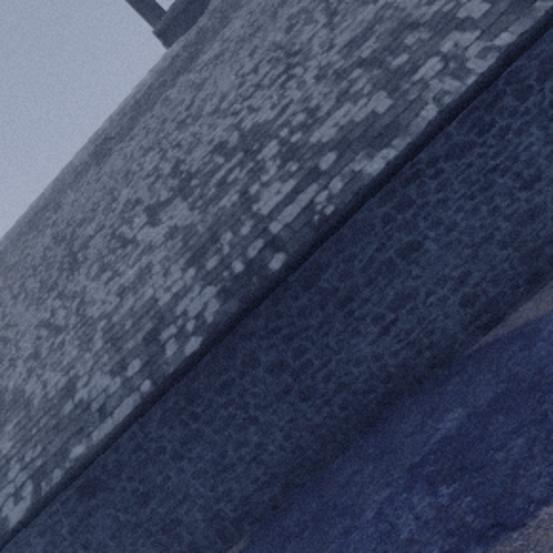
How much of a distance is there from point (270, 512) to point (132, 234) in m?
6.29

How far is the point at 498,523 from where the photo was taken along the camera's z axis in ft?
19.6

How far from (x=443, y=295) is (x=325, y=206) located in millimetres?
2267

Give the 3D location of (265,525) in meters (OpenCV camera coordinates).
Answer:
(-0.27, 4.15, 10.45)

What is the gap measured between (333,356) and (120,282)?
15.9 ft

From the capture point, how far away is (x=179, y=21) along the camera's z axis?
1596 centimetres

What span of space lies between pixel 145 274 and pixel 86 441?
3390mm

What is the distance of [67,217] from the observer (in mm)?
15506

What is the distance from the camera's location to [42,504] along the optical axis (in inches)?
425

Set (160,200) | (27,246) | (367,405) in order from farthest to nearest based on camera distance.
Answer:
(27,246) > (160,200) > (367,405)

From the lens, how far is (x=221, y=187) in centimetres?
1190

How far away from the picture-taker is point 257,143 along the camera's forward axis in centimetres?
1190

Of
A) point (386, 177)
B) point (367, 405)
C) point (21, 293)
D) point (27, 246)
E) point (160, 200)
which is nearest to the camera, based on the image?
point (386, 177)

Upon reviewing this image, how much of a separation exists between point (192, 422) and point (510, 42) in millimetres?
7725

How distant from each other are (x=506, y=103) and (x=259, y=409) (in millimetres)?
6105

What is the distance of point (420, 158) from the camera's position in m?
9.75

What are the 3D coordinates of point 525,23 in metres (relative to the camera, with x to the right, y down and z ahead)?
(3.49, -3.67, 9.32)

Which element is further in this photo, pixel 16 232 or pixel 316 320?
pixel 16 232

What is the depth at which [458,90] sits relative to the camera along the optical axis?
9.47 m

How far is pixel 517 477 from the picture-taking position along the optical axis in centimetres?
635

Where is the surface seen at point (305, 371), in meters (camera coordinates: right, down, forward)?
(0.39, 1.55, 10.29)

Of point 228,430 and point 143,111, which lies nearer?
point 228,430

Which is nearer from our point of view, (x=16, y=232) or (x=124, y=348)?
(x=124, y=348)
